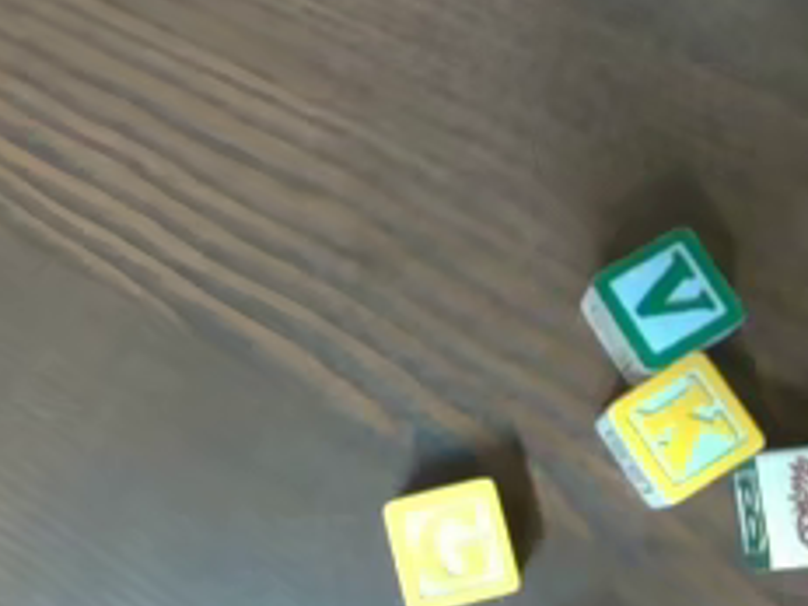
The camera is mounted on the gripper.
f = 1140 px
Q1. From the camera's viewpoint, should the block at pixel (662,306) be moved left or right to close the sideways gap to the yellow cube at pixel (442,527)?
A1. Left.

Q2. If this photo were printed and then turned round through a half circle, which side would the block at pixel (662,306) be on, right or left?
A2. Left.

